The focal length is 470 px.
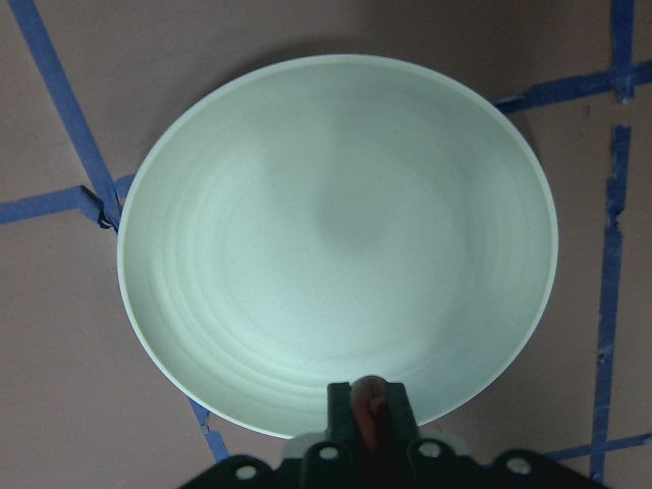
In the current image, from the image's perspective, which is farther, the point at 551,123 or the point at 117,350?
the point at 117,350

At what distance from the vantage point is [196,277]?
0.775 ft

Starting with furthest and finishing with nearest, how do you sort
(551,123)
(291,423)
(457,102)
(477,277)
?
(291,423), (477,277), (551,123), (457,102)

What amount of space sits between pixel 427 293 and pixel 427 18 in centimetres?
13.2

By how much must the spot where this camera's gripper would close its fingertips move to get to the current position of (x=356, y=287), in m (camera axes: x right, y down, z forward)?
(0.002, -0.036, 0.086)

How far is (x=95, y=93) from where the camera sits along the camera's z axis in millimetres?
203

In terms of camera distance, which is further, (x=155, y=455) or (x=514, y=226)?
(x=155, y=455)

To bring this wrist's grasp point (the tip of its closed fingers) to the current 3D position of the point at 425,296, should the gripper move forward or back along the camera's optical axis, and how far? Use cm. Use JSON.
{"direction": "forward", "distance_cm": 9.0}

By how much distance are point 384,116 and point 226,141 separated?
0.069 m

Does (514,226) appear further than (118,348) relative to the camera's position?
No

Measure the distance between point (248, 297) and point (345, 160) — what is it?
0.288 ft

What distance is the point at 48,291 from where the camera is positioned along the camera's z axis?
0.802 feet

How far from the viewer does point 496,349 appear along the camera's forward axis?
0.804ft

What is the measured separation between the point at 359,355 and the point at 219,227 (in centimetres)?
10.5

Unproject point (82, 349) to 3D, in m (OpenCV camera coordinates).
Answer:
(-0.136, 0.057, 0.261)

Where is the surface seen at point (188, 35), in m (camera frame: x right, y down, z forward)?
(-0.058, -0.087, 0.195)

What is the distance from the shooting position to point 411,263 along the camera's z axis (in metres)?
0.242

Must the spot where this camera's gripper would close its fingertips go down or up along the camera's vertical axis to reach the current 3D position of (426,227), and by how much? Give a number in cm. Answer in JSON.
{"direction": "up", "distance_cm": 6.7}

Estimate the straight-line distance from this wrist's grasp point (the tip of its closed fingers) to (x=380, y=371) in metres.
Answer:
0.108

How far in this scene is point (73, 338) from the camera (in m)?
0.258

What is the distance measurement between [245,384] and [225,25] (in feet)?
0.586

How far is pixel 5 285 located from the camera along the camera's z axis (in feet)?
0.794

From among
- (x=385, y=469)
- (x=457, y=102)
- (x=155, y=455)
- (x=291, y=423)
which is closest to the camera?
(x=385, y=469)

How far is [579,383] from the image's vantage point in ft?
0.939

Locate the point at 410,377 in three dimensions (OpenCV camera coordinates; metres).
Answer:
(0.046, 0.073, 0.265)

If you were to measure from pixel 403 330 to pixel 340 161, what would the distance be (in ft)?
0.332

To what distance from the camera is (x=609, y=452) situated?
31.4 cm
